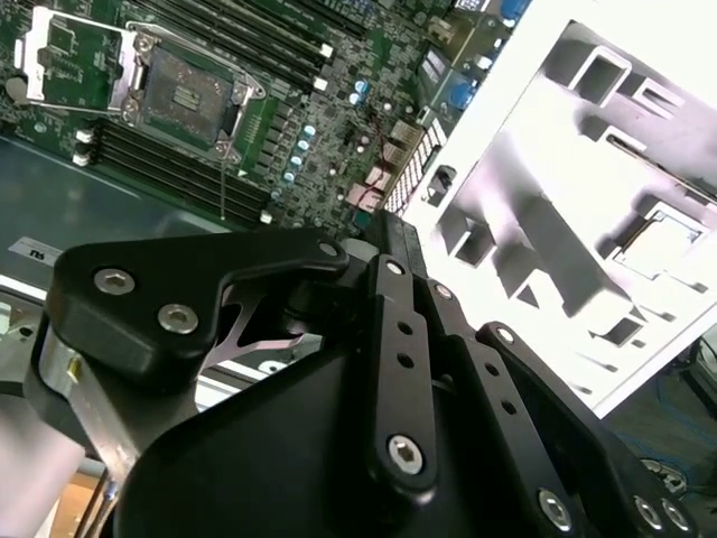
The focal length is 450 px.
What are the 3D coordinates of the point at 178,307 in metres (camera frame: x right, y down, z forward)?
(-0.031, 0.007, 0.078)

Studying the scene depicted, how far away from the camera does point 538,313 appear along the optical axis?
44.5cm

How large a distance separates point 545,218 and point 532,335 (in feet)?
0.50

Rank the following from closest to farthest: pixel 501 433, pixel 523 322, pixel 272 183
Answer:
pixel 501 433 < pixel 272 183 < pixel 523 322

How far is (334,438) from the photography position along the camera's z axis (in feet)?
0.23

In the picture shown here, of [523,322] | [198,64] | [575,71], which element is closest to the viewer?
[575,71]

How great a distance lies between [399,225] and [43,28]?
0.862 feet

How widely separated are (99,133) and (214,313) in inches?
12.91

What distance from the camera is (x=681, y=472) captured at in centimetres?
187.1

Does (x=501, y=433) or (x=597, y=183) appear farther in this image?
(x=597, y=183)

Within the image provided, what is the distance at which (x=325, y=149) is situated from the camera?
346mm

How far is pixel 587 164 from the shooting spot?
357 millimetres

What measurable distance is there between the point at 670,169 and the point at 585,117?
0.292ft

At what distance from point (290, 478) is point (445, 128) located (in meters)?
0.23

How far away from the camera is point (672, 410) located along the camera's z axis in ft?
5.50

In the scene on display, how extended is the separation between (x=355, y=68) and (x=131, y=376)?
29.1 cm

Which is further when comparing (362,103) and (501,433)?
(362,103)

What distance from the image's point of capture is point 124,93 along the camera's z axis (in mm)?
322

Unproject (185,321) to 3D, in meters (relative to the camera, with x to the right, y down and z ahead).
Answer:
(-0.029, 0.010, 0.076)

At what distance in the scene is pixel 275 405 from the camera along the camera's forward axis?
72 mm

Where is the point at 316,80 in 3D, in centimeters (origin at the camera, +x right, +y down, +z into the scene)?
(-2.8, -12.6, 30.2)

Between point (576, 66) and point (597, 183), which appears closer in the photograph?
point (576, 66)

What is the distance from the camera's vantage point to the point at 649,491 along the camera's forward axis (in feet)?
0.28
